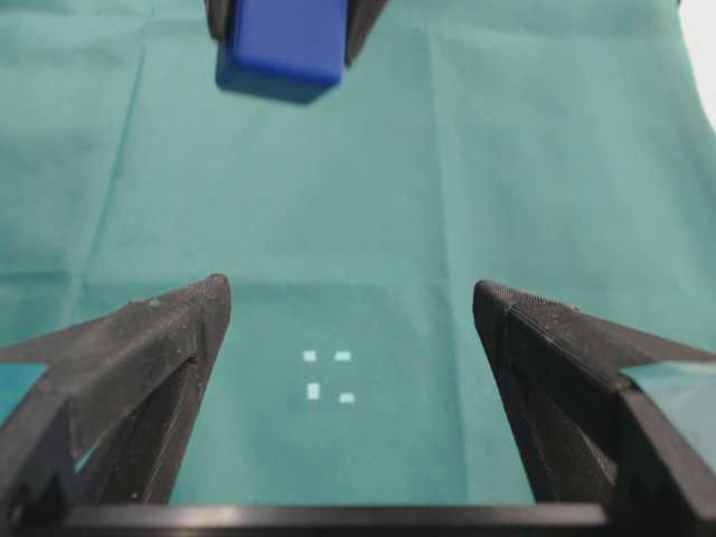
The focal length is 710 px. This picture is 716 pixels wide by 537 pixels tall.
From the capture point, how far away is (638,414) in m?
0.091

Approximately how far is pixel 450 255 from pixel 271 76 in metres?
0.322

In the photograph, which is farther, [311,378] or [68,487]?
[311,378]

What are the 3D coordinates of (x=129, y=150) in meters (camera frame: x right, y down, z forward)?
(-0.163, -0.086, 0.535)

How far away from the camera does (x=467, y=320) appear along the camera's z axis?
0.464m

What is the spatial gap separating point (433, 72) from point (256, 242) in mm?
224

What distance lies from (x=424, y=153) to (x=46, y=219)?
0.279 m

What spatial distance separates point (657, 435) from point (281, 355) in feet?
1.203

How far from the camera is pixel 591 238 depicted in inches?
19.95

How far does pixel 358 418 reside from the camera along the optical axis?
1.389 ft

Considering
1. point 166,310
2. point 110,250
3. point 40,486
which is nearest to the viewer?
point 40,486

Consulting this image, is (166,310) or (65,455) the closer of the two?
(65,455)

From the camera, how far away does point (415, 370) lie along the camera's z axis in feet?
1.451

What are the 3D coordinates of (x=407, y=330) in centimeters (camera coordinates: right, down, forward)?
(4.0, 4.3, 45.9)

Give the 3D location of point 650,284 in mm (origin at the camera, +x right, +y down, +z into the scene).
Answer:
(208, 14, 486)

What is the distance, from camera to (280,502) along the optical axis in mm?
394

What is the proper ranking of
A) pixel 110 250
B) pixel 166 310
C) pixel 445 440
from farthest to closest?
pixel 110 250 > pixel 445 440 > pixel 166 310

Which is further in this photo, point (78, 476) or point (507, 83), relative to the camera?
point (507, 83)

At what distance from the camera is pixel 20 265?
0.474 m

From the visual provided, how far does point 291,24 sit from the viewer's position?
7.30 inches

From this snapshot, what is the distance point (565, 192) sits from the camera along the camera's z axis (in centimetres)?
53.0

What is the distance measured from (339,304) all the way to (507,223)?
14.0 cm

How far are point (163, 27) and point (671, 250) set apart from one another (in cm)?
44.9
